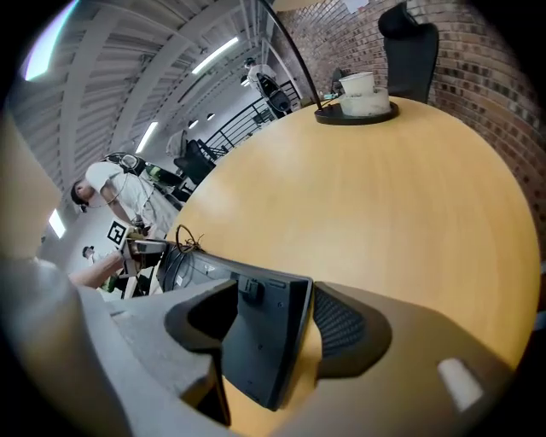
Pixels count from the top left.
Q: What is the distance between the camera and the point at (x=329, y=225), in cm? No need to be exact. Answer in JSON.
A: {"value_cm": 13}
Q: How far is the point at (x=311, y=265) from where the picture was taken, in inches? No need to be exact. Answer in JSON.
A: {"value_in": 5}
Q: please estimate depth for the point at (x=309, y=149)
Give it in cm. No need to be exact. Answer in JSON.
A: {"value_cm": 24}
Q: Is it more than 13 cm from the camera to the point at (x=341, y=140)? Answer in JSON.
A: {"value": true}
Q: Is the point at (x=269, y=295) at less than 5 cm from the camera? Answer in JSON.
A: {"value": false}
